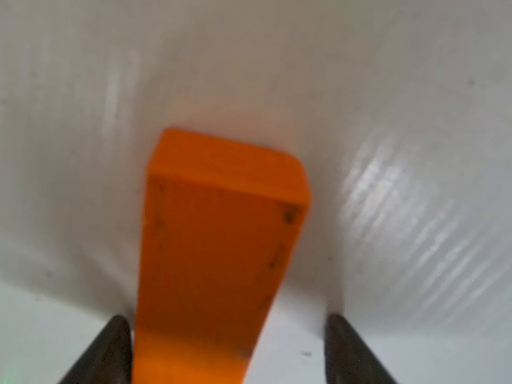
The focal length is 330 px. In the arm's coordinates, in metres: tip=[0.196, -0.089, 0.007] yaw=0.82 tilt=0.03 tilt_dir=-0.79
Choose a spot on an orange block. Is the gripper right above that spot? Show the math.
Orange block: at (228, 192)
Spot straight below the gripper: (227, 333)
Error right in the picture: about 0.000 m
Error up in the picture: about 0.055 m
Picture right, in the arm's axes = (cos(yaw), sin(yaw)) = (cos(0.82), sin(0.82)) = (0.682, 0.731)
Picture up, in the arm's axes = (-sin(yaw), cos(yaw)) = (-0.731, 0.682)
Move = error right * picture right + error up * picture up = 0.000 * (0.682, 0.731) + 0.055 * (-0.731, 0.682) = (-0.040, 0.038) m
New position = tip + move = (0.196, -0.089) + (-0.040, 0.038) = (0.156, -0.051) m
Length of the move = sqrt((-0.040)^2 + 0.038^2) = 0.055 m
Lined up (within 0.02 m)? 0.055 >= 0.02, so no
